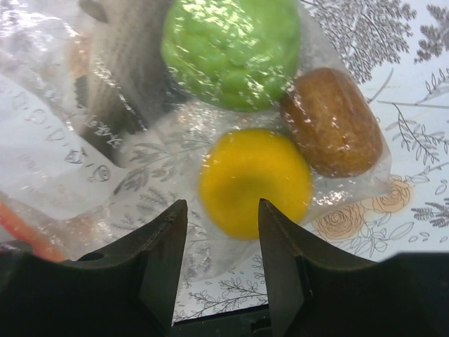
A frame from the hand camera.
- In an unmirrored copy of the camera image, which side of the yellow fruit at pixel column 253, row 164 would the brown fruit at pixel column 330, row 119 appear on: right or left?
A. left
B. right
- B
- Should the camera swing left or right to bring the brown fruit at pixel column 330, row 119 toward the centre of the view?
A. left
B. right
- B
